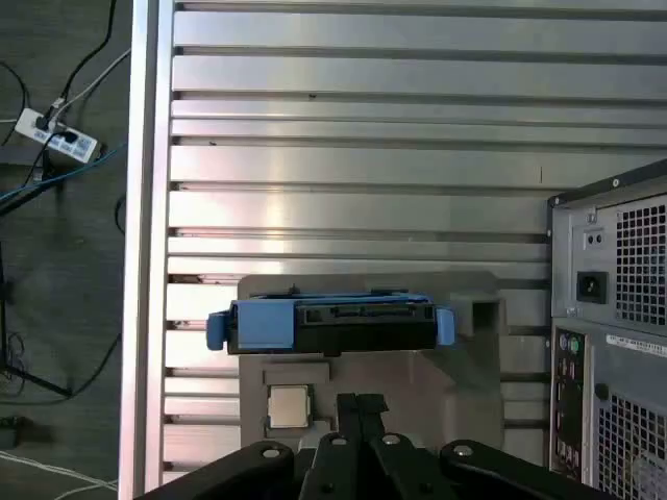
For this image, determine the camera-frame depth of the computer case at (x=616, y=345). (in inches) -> 11.0in
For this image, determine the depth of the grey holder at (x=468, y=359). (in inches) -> 13.6in
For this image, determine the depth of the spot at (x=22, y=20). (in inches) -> 48.4in
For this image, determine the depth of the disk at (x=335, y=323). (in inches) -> 7.9in
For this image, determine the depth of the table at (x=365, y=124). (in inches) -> 14.3in
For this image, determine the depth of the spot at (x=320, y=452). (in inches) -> 4.2in
